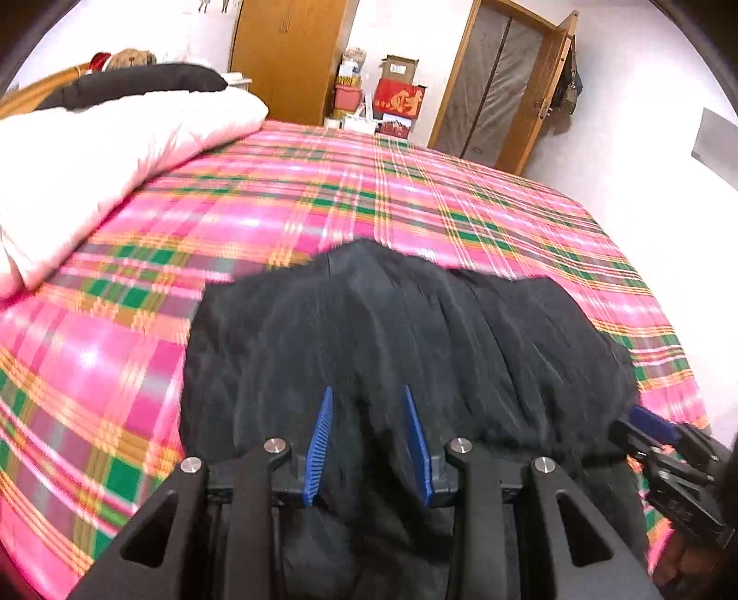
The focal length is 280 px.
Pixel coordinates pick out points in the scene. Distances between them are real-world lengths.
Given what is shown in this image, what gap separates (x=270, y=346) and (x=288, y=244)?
225 millimetres

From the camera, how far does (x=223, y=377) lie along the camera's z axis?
0.174 m

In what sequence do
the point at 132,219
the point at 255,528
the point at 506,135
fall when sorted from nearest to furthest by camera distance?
the point at 255,528, the point at 132,219, the point at 506,135

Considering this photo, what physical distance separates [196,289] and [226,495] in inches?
11.36

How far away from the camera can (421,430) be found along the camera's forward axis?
0.273 feet

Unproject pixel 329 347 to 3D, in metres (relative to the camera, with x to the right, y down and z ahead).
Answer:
(-0.022, 0.020, 0.181)

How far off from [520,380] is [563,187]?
2.298m

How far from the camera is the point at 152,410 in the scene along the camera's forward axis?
190 mm

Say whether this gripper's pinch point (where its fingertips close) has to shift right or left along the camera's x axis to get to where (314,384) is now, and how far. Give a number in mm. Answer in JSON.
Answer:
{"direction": "left", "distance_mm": 30}

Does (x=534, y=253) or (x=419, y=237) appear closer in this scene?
(x=419, y=237)

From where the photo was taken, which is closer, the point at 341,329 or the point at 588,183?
the point at 341,329

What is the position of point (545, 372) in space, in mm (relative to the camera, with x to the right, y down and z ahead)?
(137, 42, 179)

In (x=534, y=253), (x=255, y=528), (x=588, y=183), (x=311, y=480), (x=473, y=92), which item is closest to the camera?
(x=255, y=528)

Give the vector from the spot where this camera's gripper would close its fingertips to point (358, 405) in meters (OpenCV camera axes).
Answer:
(-0.003, 0.018, 0.032)

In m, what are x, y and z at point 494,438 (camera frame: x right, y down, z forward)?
(0.083, 0.077, 0.155)

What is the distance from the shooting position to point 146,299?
261 mm

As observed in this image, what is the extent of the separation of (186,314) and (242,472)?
261mm

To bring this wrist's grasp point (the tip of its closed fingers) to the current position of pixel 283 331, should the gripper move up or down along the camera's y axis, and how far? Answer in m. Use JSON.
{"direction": "up", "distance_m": 0.025}

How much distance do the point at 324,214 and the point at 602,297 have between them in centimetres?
61.8

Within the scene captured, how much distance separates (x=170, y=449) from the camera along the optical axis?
0.570ft

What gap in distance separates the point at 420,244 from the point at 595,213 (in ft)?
5.709

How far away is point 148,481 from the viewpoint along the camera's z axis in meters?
0.148

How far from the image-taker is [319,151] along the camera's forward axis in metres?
0.692

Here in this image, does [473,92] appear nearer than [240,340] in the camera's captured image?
No

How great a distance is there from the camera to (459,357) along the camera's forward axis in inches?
7.07

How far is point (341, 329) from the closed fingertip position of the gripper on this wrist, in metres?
0.065

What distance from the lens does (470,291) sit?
0.723 ft
